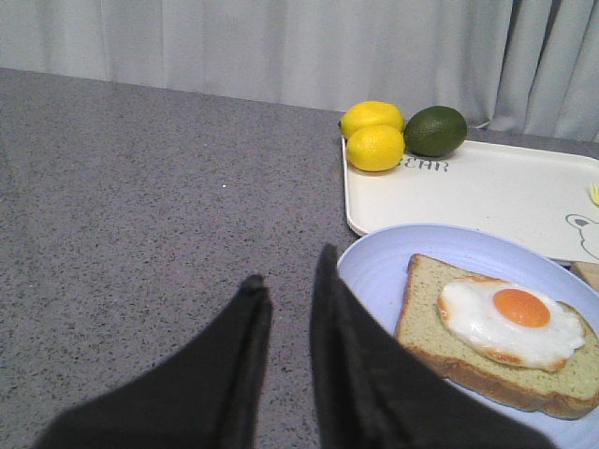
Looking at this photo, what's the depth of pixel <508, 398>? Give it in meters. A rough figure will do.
Somewhere near 0.30 m.

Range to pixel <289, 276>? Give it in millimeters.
395 mm, roughly.

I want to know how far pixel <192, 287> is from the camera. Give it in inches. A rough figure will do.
15 in, roughly.

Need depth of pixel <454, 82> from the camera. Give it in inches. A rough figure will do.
About 28 in from the camera.

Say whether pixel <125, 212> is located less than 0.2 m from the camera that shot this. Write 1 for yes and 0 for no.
0

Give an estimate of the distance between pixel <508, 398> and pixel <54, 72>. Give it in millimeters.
Around 761 mm, point to point.

